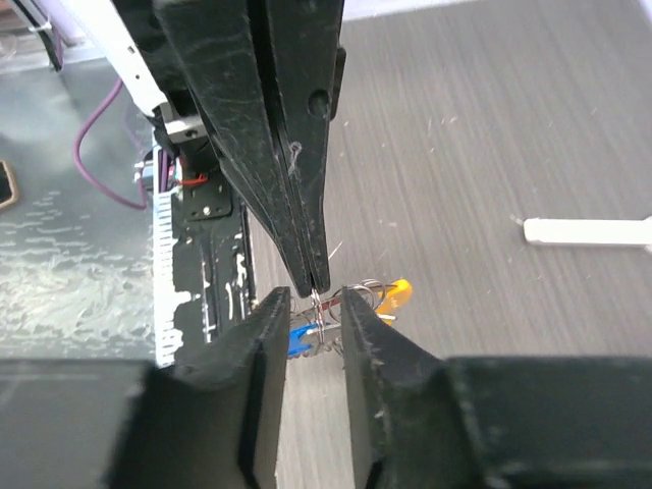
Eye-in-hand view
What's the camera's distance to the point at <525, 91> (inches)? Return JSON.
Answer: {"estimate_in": 24.7}
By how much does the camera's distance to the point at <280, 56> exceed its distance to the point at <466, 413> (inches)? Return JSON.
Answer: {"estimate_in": 3.3}
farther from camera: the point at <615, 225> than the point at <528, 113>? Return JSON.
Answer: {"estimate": false}
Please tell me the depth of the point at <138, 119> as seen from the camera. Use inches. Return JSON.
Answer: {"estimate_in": 25.4}
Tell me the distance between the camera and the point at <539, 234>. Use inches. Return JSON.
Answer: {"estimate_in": 20.5}
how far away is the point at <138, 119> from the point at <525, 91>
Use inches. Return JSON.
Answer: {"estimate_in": 24.5}
